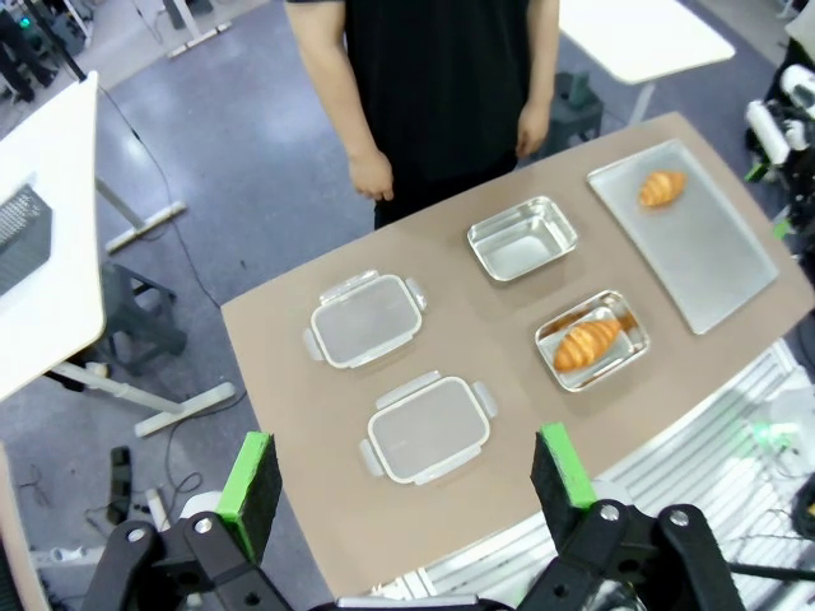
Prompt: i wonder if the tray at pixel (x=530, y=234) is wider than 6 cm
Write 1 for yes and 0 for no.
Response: 1

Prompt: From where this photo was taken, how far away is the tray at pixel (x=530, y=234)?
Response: About 87.9 cm.

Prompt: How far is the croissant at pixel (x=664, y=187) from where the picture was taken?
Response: About 84.4 cm.

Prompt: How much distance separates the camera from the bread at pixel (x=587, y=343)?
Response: About 74.1 cm.

